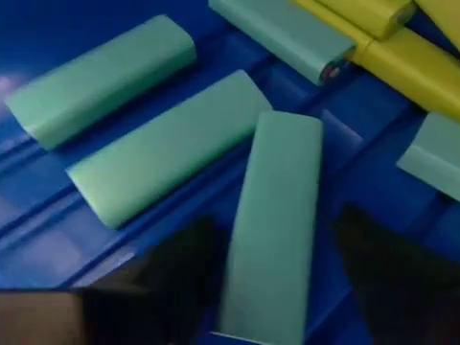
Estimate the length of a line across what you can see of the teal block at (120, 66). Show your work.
Real span: about 6.5 cm
Endpoints: (22, 126), (182, 29)
Span in the image = sqrt((182 - 22)^2 + (126 - 29)^2) = 187 px
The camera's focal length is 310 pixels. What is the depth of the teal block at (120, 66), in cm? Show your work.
Depth = focal length * real span / span in the image = 310 * 6.5 / 187 = 10.8 cm
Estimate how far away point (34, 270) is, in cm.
9.6
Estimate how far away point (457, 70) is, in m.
0.113
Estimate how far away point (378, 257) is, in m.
0.080
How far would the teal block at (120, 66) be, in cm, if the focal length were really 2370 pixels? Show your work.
Depth = focal length * real span / span in the image = 2370 * 6.5 / 187 = 82.4 cm
